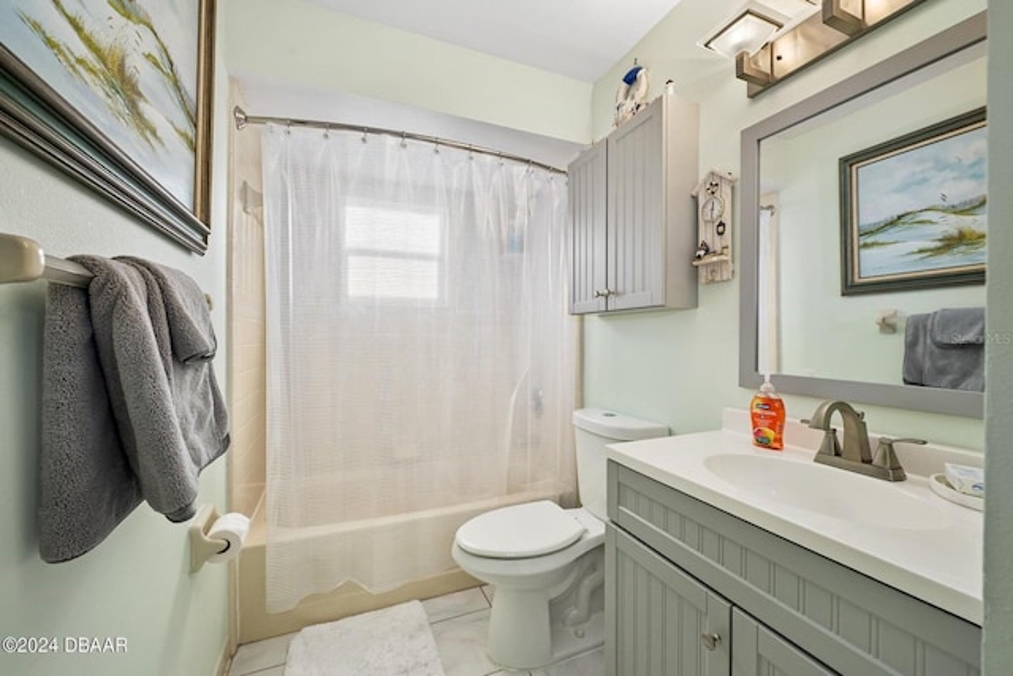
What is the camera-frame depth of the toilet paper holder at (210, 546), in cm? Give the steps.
Opposite edges: (216, 507), (191, 573)
Real span parallel to the image plane ≈ 18.9 cm
Span in pixels = sqrt((216 - 191)^2 + (573 - 507)^2) = 71 px
Focal length ≈ 400 px
Depth = focal length * real span / span in pixels = 400 * 18.9 / 71 = 106.5 cm
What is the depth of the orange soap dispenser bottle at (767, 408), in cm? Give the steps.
Opposite edges: (767, 375), (767, 449)
Real span parallel to the image plane ≈ 20.8 cm
Span in pixels = 449 - 375 = 74 px
Depth = focal length * real span / span in pixels = 400 * 20.8 / 74 = 112.4 cm
